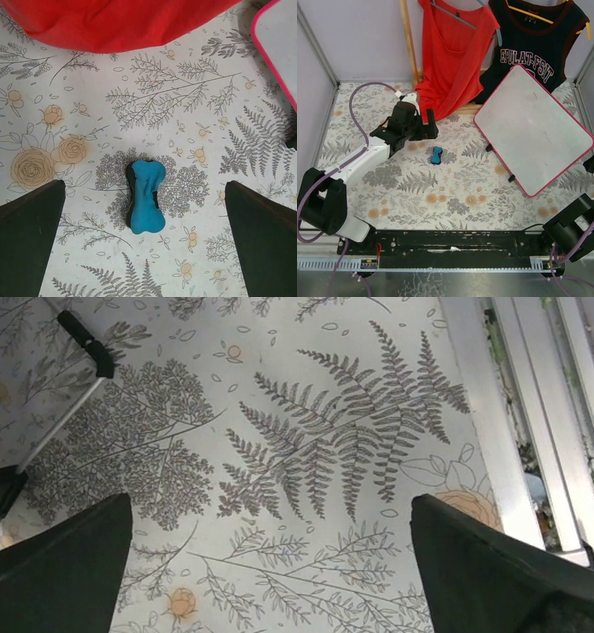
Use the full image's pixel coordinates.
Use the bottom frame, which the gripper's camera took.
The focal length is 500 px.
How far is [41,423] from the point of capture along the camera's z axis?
0.327 metres

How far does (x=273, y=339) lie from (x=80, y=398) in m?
0.133

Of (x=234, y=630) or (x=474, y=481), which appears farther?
(x=234, y=630)

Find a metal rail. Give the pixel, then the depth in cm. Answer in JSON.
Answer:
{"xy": [537, 393], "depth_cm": 28.2}

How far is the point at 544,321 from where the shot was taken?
28.7cm

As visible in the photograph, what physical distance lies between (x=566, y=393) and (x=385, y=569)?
0.145 m

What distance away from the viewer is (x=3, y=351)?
328mm

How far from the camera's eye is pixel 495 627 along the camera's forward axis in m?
0.096

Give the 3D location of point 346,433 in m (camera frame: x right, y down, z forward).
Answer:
(0.028, -0.018, 0.282)

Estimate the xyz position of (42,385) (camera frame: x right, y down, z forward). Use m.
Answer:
(-0.172, -0.054, 0.324)

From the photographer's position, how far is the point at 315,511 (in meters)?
0.290

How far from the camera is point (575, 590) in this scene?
0.078m

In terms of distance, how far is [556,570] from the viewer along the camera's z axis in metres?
0.089

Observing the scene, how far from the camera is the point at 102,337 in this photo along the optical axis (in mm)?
311

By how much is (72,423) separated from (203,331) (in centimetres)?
11.1

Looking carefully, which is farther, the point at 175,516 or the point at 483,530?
the point at 175,516

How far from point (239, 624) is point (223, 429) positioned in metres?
0.120

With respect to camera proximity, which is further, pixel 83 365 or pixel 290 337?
pixel 83 365
